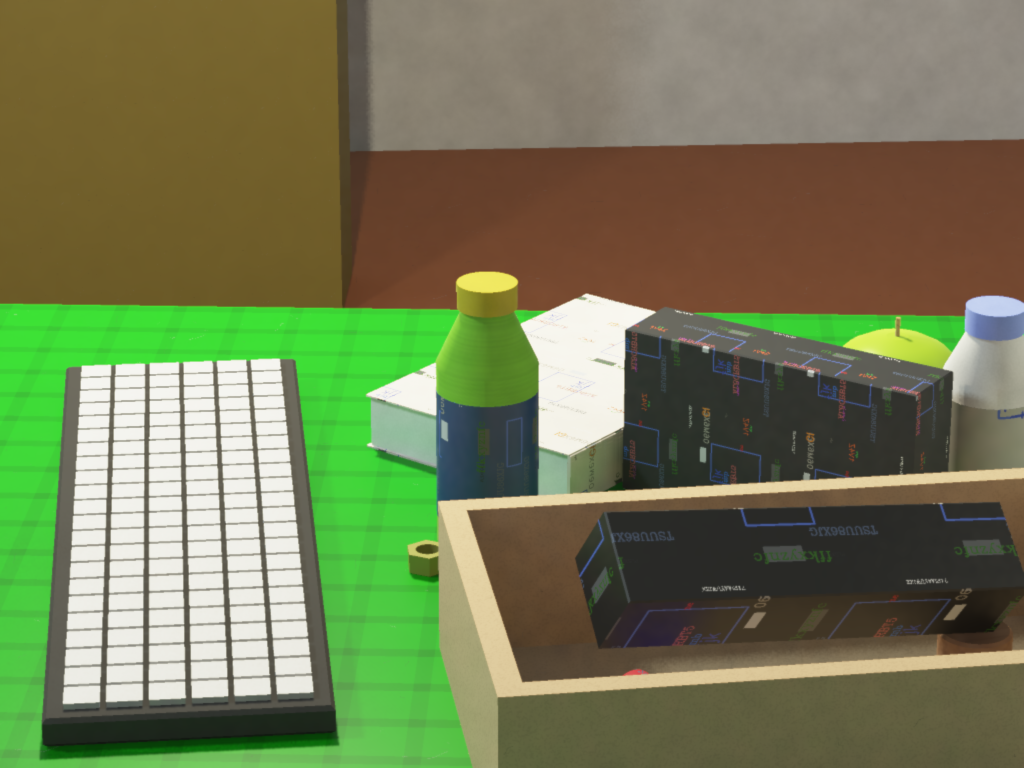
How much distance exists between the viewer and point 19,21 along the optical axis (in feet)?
11.853

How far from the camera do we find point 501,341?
1.577m

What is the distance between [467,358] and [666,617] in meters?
0.249

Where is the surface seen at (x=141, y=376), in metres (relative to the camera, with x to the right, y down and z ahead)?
(-0.207, -0.004, 1.796)

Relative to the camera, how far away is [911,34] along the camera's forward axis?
14.134 ft

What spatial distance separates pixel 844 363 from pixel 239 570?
0.320 meters

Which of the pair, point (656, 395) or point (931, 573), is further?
point (656, 395)

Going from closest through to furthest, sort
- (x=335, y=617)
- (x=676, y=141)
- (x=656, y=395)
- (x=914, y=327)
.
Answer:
(x=335, y=617), (x=656, y=395), (x=914, y=327), (x=676, y=141)

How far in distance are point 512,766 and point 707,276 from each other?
2.564m

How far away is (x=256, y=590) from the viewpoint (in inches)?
60.49

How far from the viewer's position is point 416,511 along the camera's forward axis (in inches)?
65.56

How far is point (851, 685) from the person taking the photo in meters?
1.328

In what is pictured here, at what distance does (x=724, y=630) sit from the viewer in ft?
4.579

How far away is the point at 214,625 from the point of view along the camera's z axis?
150.1 centimetres

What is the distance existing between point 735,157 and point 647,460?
2.650 m

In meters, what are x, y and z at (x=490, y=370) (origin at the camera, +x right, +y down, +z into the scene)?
(-0.011, -0.007, 1.575)

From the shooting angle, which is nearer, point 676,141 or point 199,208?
point 199,208
